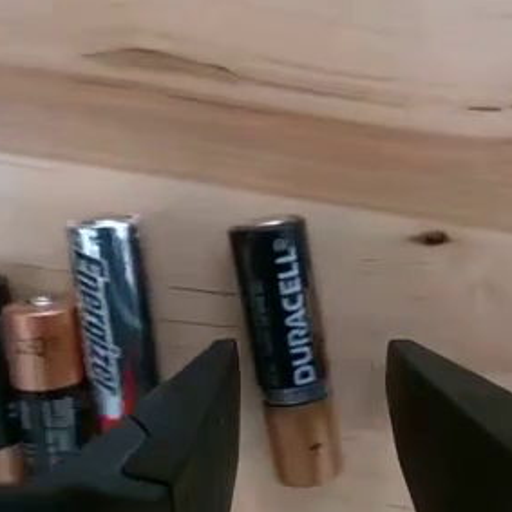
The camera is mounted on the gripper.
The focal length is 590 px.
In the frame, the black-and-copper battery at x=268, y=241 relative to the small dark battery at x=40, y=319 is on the right.
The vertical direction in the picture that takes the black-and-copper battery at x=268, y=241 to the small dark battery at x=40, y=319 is down.
